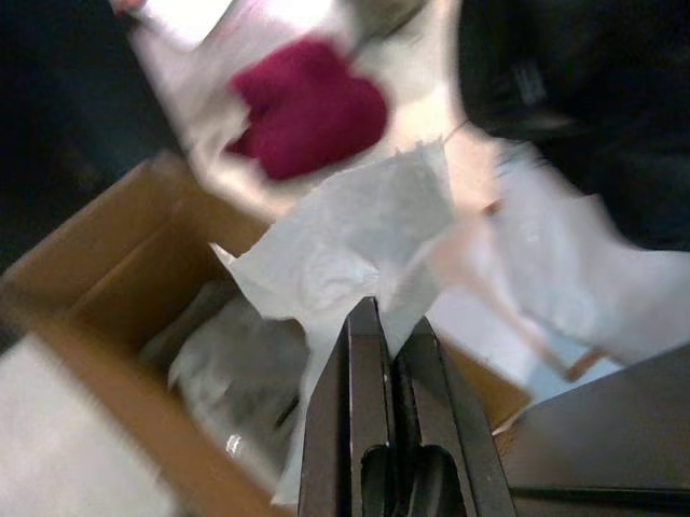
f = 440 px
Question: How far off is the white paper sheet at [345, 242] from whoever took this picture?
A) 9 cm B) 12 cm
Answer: B

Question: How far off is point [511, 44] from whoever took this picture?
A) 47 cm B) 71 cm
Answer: A

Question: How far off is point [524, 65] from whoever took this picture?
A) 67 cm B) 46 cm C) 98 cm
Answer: B

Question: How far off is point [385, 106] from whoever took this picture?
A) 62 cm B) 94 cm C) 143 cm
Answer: B

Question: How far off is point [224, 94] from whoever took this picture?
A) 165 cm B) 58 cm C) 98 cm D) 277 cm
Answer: C

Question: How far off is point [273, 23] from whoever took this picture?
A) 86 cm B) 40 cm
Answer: A

